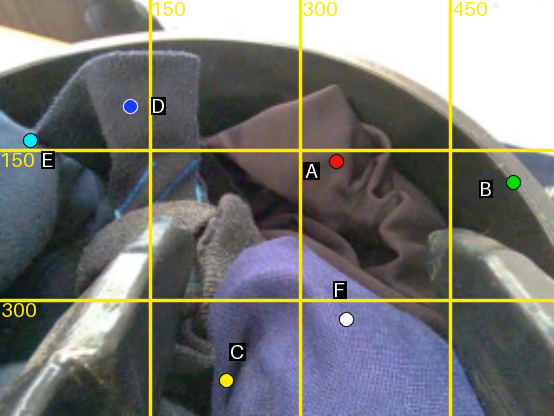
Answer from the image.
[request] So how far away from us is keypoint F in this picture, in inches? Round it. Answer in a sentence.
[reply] Keypoint F sits 3 in from the camera.
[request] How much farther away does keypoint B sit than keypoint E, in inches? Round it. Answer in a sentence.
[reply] How much farther keypoint B is than keypoint E from the camera: 1 in.
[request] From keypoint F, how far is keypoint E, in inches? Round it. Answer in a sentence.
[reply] A straight line from keypoint F to keypoint E would be 5 in long.
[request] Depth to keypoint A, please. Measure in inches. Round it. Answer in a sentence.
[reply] Looking through the camera, keypoint A is about 7 in away.
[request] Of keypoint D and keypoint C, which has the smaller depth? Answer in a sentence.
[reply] Between keypoint D and keypoint C, the one that comes first in depth is keypoint C.
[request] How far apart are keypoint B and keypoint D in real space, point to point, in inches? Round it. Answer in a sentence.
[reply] The actual distance between keypoint B and keypoint D is close to 6 in.
